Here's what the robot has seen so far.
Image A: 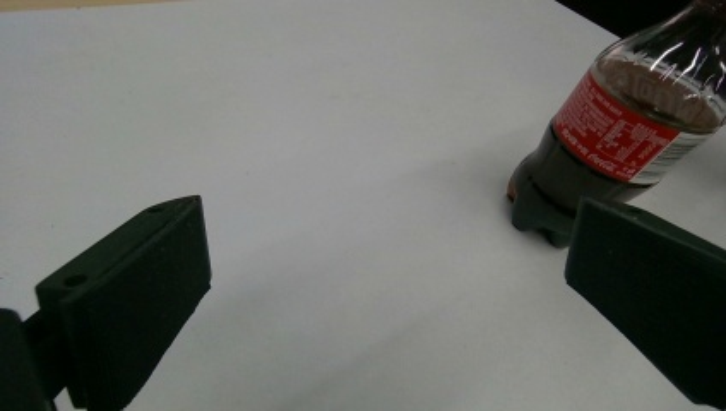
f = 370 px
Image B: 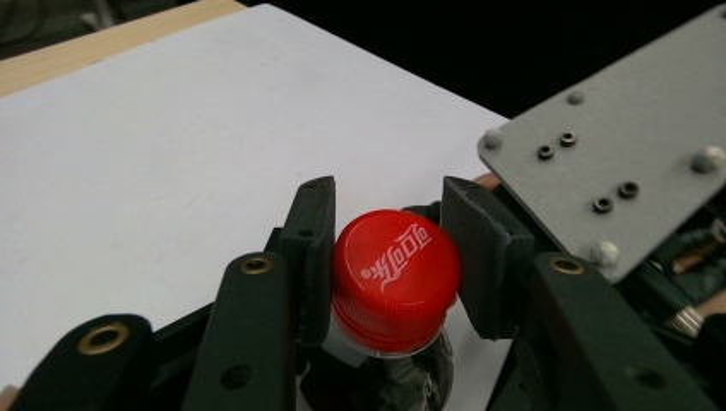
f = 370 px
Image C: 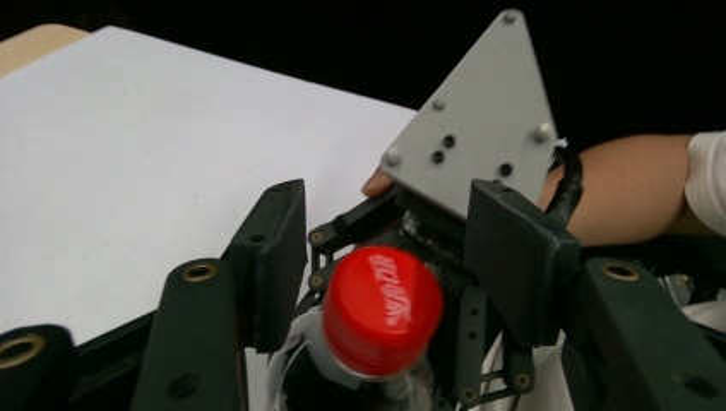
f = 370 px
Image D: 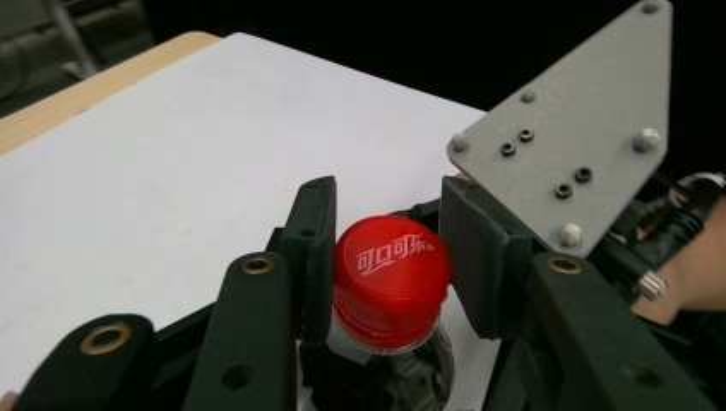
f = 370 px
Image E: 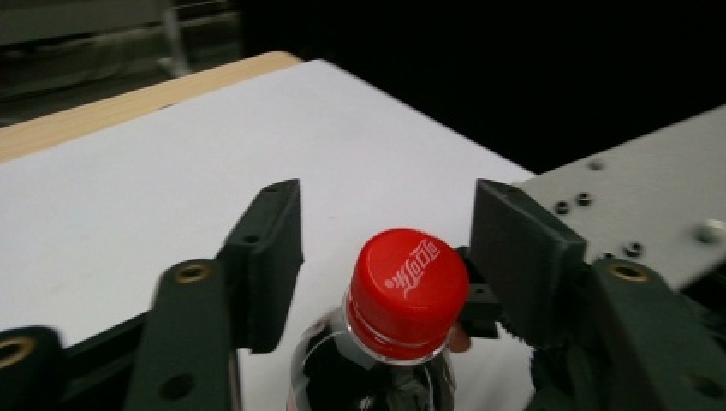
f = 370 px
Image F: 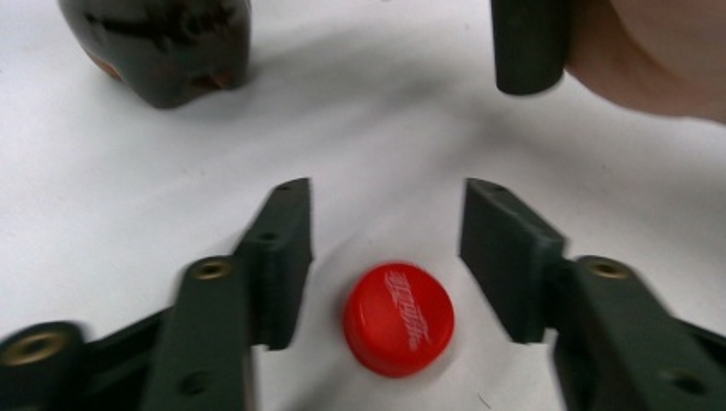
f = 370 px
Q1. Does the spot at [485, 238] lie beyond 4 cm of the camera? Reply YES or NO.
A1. YES.

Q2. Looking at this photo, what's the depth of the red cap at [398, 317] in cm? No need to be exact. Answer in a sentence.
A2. Along the camera's viewing axis, the red cap at [398, 317] is 11 cm out.

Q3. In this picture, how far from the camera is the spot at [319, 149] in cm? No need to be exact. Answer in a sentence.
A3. The spot at [319, 149] appears at a camera distance of 14 cm.

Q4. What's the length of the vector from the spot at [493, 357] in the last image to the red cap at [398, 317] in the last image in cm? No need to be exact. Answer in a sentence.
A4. The spot at [493, 357] in the last image and the red cap at [398, 317] in the last image are 3 cm apart.

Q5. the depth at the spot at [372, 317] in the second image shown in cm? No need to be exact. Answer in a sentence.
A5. From the lens, the spot at [372, 317] in the second image shown is about 9 cm away.

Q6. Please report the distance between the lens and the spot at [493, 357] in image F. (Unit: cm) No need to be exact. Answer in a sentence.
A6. The spot at [493, 357] in image F is at a depth of 11 cm.

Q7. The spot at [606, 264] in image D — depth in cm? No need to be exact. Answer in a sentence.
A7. From the lens, the spot at [606, 264] in image D is about 14 cm away.

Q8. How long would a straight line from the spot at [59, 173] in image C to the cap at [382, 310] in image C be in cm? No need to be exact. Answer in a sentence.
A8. In the real scene, the spot at [59, 173] in image C and the cap at [382, 310] in image C are separated by 37 cm, point to point.

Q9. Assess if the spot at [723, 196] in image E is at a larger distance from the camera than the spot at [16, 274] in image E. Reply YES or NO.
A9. NO.

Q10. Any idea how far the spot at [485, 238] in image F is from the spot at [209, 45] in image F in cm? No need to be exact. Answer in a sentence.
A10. The distance of the spot at [485, 238] in image F from the spot at [209, 45] in image F is about 11 cm.

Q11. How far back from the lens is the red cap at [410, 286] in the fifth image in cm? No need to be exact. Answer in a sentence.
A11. In camera coordinates, the red cap at [410, 286] in the fifth image has a depth of 11 cm.

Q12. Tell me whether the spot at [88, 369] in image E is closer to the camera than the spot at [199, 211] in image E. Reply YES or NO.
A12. YES.

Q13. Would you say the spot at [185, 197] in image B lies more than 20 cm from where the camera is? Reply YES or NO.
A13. YES.

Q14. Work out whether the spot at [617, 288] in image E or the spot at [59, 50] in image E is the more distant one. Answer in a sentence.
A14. Between the spot at [59, 50] in image E and the spot at [617, 288] in image E, the one that lies farther from the camera is the spot at [59, 50] in image E.

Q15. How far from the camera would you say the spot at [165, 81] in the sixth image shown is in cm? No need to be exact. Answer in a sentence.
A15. In camera coordinates, the spot at [165, 81] in the sixth image shown has a depth of 13 cm.

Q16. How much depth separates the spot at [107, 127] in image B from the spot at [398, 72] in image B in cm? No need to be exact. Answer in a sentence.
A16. The camera's distance to the spot at [398, 72] in image B is greater than its distance to the spot at [107, 127] in image B by 14 cm.

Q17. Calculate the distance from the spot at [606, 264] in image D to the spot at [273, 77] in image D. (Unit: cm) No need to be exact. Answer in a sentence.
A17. Going straight from the spot at [606, 264] in image D to the spot at [273, 77] in image D covers 45 cm.

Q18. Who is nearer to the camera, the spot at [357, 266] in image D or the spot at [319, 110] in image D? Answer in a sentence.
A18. Of the two, the spot at [357, 266] in image D and the spot at [319, 110] in image D, the one nearest the camera is the spot at [357, 266] in image D.

